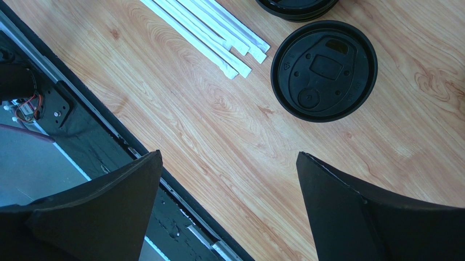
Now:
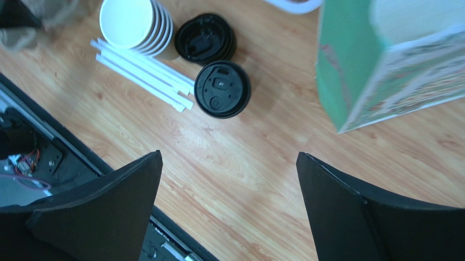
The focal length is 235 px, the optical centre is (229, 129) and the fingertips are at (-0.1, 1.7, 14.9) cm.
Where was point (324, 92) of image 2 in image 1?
out of view
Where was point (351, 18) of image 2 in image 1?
out of view
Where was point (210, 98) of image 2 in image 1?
[301, 89]
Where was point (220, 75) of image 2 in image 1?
[329, 52]
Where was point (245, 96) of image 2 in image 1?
[363, 97]
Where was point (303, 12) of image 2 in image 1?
out of view
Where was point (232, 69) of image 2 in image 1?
[356, 45]
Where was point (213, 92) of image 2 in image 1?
[309, 81]
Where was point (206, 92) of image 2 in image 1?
[295, 78]
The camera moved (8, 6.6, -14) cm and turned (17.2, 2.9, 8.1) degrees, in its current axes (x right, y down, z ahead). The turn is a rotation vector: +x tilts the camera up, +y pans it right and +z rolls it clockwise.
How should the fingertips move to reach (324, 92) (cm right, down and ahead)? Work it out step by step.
Match in image 1: out of view, so can't triangulate
Estimated depth ≈ 36.2 cm
Right of the camera = (x − centre x) × depth ÷ focal length = (324 − 229) × 36.2 ÷ 235 = 14.6 cm
Down from the camera = (y − centre y) × depth ÷ focal length = (92 − 129) × 36.2 ÷ 235 = -5.7 cm
Offset = (right, down, depth) − fingertips = (14.6, -5.7, 36.2) − (-0.1, 1.7, 14.9) = (14.7, -7.4, 21.3) cm
Would the fingertips close on that exact spot? no
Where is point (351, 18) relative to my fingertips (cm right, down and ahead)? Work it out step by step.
Match in image 1: out of view, so can't triangulate
Estimated depth ≈ 16.9 cm
Right of the camera ≈ 8.9 cm
Down from the camera ≈ -8.1 cm
Offset = (right, down, depth) − fingertips = (8.9, -8.1, 16.9) − (-0.1, 1.7, 14.9) = (9.0, -9.8, 2.0) cm
Would the fingertips close on that exact spot? no
